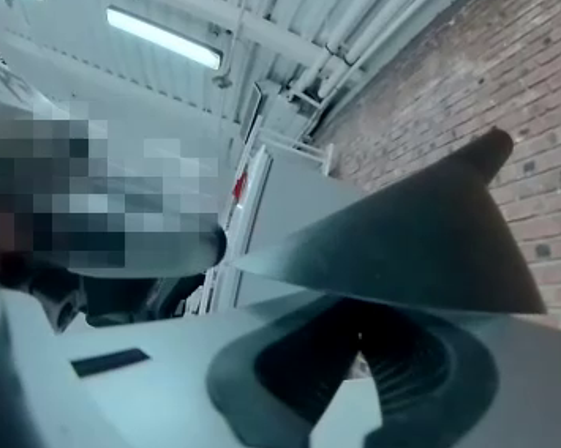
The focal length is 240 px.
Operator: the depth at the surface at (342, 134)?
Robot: ~6.1 ft
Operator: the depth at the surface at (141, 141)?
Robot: ~14.0 ft
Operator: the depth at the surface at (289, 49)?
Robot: ~5.7 ft
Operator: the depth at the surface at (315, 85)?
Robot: ~6.5 ft
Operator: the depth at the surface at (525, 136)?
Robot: ~1.4 ft
